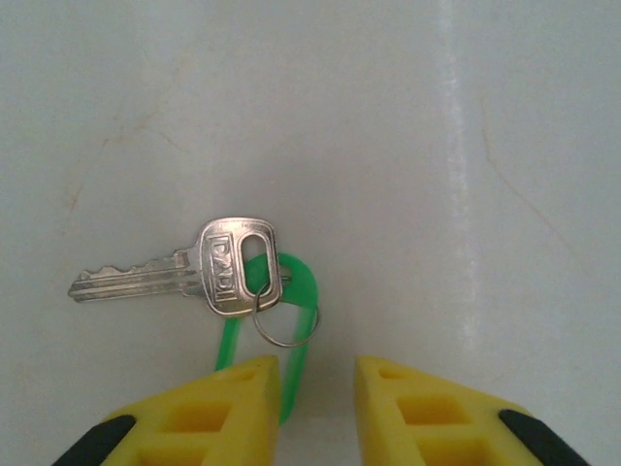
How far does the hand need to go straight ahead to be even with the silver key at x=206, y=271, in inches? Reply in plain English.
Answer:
Along where the gripper points, the separation between its tips and the silver key at x=206, y=271 is 0.5 in.
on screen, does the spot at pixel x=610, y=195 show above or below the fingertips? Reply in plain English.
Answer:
The spot at pixel x=610, y=195 appears above the fingertips in the photo.
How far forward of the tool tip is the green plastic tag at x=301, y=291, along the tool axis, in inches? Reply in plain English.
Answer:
Only counting the approach direction, the green plastic tag at x=301, y=291 is forward of the fingertip plane by 0.5 in.
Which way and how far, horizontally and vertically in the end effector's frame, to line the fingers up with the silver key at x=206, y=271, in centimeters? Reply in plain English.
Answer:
Aligning the claw with the silver key at x=206, y=271 in the end effector's frame takes 2.8 cm left and 2.1 cm up.
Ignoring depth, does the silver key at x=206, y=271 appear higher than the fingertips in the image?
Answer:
Yes.
